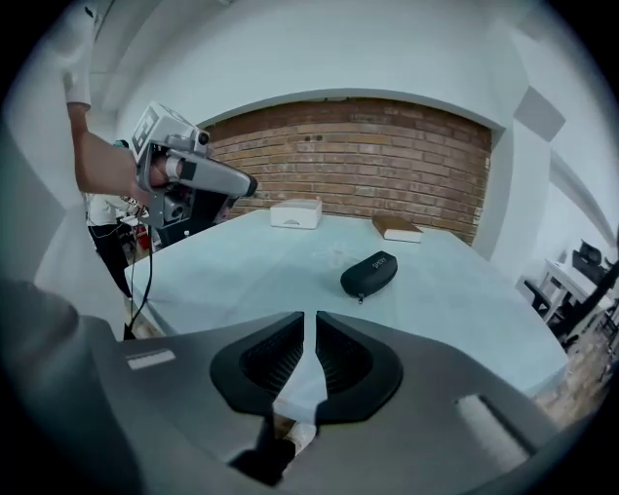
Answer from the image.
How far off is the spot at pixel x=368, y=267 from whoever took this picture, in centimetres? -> 29
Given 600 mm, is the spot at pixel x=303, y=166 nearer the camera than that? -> No.
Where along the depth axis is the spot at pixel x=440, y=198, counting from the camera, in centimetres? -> 65
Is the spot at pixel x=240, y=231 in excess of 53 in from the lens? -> No.
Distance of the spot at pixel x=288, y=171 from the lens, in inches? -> 33
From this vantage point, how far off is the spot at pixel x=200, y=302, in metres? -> 0.25
